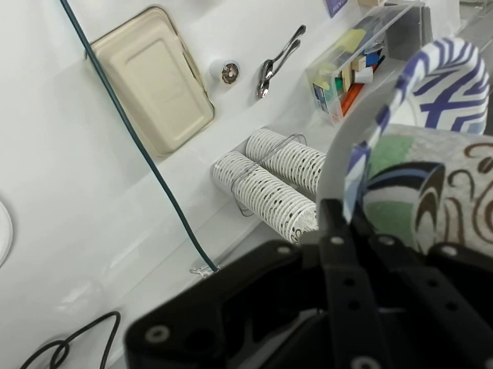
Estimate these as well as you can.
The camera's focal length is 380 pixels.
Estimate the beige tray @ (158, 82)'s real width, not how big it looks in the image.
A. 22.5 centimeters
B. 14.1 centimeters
B

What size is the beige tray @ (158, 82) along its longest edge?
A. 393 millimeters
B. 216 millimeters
B

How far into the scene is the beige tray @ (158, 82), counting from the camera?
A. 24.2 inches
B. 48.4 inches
A

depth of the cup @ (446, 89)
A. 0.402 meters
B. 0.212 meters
B

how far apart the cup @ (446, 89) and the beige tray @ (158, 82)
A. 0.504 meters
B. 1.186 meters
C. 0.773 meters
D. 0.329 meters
A

